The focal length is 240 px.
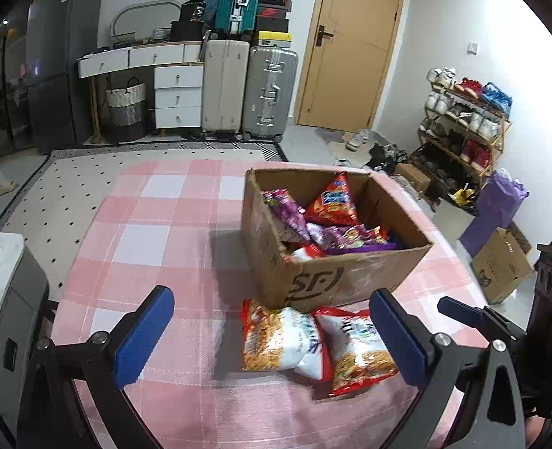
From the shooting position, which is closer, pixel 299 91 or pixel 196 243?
pixel 196 243

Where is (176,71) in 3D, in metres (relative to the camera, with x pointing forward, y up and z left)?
(1.331, 1.123, 0.728)

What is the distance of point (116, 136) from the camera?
58.08 inches

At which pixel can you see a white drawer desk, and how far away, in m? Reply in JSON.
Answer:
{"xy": [175, 88], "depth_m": 1.425}

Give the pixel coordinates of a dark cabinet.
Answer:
[49, 76]

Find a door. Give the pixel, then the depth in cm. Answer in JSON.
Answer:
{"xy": [351, 50], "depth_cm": 193.5}

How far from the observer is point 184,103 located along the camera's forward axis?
1532 mm

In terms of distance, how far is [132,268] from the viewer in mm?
269

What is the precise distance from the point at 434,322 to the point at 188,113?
191.4cm

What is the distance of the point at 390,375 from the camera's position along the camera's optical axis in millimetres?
189

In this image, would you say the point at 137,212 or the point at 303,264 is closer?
the point at 303,264

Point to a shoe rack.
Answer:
(465, 126)

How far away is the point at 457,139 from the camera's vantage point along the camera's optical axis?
4.387 ft

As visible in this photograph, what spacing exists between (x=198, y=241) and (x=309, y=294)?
18.4 cm

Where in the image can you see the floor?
(518,302)

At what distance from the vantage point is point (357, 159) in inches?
79.22

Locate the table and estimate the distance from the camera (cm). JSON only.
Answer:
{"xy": [156, 225], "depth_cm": 33.7}

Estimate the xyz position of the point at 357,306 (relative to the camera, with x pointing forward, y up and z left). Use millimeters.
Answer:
(293, -111, -112)

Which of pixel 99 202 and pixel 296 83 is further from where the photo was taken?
pixel 296 83

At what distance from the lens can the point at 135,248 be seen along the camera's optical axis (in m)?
0.295

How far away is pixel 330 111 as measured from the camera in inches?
95.44

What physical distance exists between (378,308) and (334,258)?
106 mm

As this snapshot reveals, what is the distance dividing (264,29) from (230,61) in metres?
0.427
